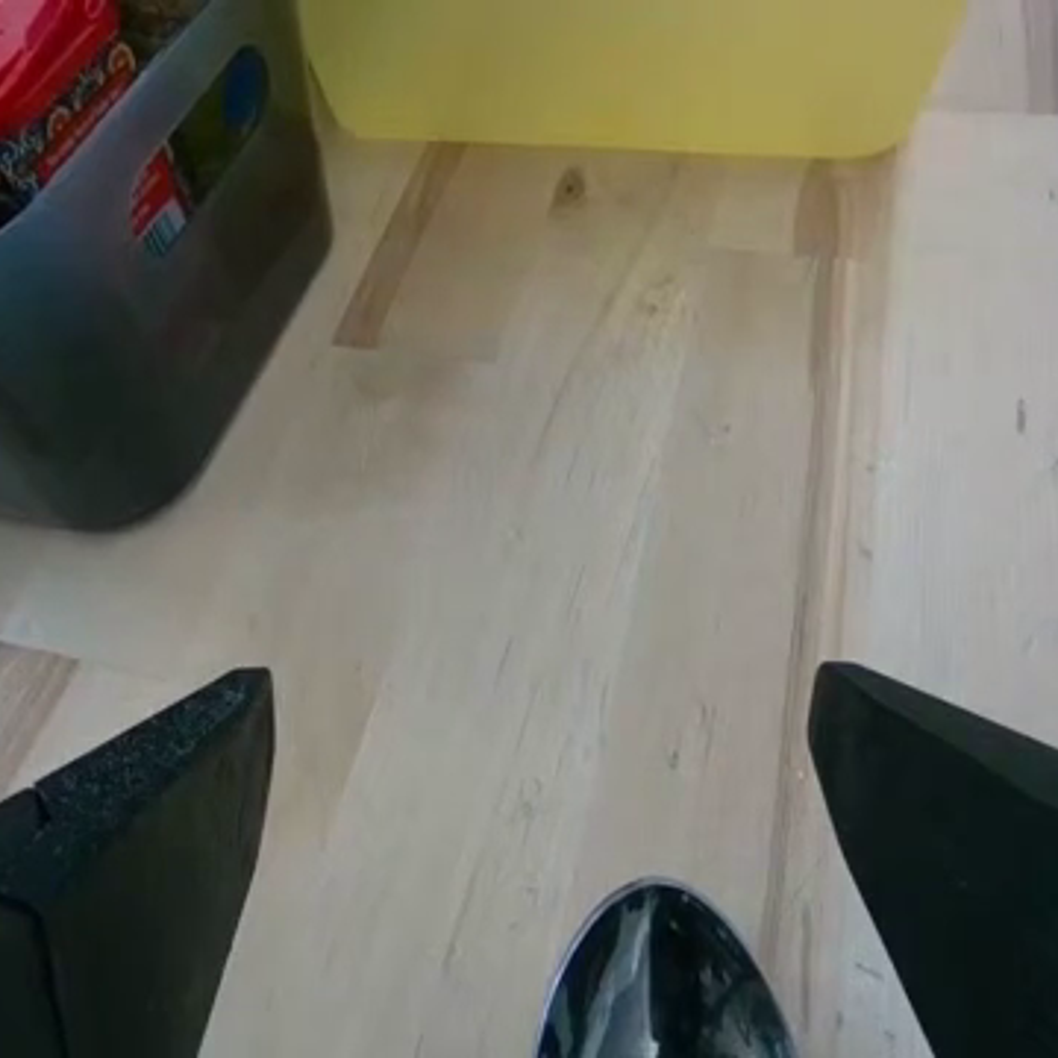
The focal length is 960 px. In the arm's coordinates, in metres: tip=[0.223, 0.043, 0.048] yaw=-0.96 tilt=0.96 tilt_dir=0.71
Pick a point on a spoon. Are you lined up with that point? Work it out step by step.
Spoon: at (653, 985)
Going straight down, the gripper lands at: (574, 863)
Gap right in the image ≈ 0.011 m
Gap up in the image ≈ -0.023 m
Image right, in the arm's axes = (cos(yaw), sin(yaw)) = (cos(-0.96), sin(-0.96)) = (0.574, -0.819)
Image up, in the arm's axes = (-sin(yaw), cos(yaw)) = (0.819, 0.574)
Move = gap right · image right + gap up · image up = 0.011 · (0.574, -0.819) + (-0.023) · (0.819, 0.574) = (-0.013, -0.022) m
Goal = tip + move = (0.223, 0.043) + (-0.013, -0.022) = (0.210, 0.021) m
Length of the move = √((-0.013)² + (-0.022)²) = 0.026 m
Lined up (within 0.02 m)? 0.026 ≥ 0.02, so no
